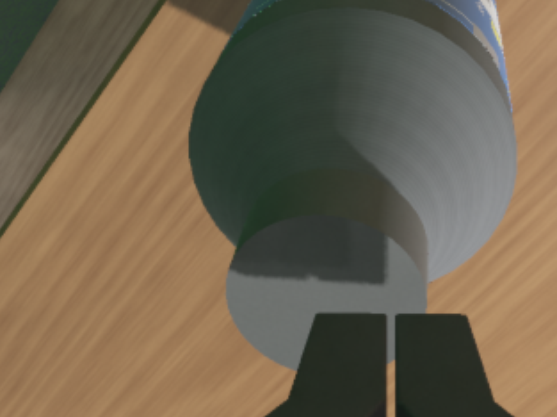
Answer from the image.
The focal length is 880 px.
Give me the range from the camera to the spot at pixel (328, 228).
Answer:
I'd estimate 12.5 cm.
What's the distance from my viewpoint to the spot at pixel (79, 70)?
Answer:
Approximately 113.8 cm.
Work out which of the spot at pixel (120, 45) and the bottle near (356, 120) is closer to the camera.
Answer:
The bottle near (356, 120), by the look of it.
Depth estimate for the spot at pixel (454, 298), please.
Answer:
It's about 29.3 cm away.
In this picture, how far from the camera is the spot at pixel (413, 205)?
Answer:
It's about 13.9 cm away.
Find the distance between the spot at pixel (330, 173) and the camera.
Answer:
That's 13.3 cm.
